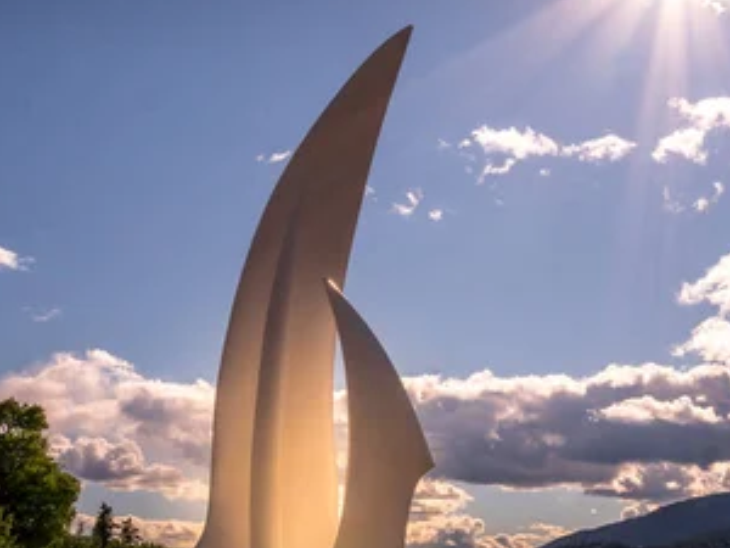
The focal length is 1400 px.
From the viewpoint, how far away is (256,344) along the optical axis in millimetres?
26052

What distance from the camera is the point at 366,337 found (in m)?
22.7

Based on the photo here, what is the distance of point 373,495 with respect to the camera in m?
22.2

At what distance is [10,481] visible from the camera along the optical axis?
81067 mm

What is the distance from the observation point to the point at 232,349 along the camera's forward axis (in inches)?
1025

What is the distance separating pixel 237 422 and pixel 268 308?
223cm

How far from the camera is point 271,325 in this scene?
2468 centimetres

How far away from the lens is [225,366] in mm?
25982

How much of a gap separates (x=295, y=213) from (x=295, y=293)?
1.48 m

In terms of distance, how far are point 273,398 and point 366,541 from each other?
136 inches

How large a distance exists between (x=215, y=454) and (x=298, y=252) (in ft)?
12.9

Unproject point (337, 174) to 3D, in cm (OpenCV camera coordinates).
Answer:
(-50, -180, 2545)

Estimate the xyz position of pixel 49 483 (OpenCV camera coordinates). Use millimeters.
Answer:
(-17826, 11900, 81829)

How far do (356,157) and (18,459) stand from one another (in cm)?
6037

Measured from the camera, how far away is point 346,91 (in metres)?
25.5

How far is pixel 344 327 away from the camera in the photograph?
2295 cm

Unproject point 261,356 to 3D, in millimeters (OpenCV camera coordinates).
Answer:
(-1797, 1449, 24845)

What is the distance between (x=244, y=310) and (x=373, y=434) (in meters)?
4.92
